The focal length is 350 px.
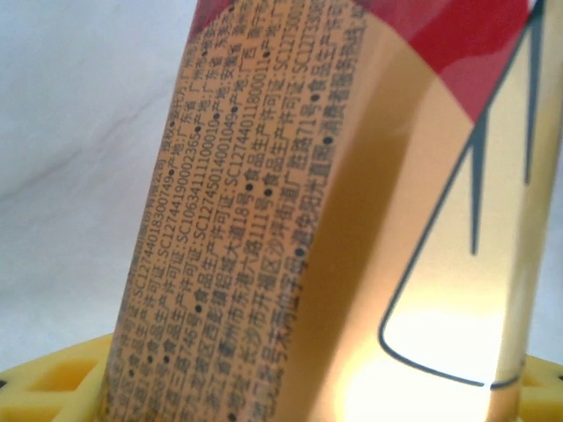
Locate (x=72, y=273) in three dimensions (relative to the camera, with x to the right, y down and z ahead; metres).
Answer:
(-0.091, 0.028, 0.153)

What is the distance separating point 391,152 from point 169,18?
0.199m

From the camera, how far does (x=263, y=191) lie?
5.7 centimetres

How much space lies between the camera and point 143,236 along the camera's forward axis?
68 millimetres

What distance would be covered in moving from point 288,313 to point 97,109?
165 mm

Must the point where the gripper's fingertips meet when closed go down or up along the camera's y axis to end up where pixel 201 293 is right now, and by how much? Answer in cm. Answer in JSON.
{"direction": "up", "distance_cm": 2.2}

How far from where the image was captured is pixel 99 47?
0.178m

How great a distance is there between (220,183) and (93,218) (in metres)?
0.127

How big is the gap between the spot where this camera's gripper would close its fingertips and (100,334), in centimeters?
10.2

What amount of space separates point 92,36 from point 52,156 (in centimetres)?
6.8

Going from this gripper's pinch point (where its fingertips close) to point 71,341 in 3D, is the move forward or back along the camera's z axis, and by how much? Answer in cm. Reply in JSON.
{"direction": "forward", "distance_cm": 5.5}

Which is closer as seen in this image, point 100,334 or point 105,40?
point 100,334

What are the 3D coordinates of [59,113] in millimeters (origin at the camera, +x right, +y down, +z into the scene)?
(-103, -47, 162)

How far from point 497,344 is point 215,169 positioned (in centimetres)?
5.2

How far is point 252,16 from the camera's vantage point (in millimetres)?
62

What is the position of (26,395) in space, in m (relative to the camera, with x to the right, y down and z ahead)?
(-0.042, 0.031, 0.058)

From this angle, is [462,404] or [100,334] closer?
[462,404]

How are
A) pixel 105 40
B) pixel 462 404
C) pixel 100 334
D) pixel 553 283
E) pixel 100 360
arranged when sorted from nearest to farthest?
1. pixel 462 404
2. pixel 100 360
3. pixel 100 334
4. pixel 105 40
5. pixel 553 283

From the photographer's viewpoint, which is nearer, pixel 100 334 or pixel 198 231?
pixel 198 231

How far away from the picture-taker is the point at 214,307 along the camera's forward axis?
0.186ft

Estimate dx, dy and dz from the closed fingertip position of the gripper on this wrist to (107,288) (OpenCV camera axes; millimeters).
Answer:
(-79, 0, 66)

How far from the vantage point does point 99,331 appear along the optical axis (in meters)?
0.154

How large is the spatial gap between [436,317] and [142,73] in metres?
0.190

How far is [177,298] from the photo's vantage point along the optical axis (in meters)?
0.060

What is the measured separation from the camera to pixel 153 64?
0.191 metres

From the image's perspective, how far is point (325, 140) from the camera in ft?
0.176

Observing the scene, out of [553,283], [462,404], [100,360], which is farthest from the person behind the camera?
[553,283]
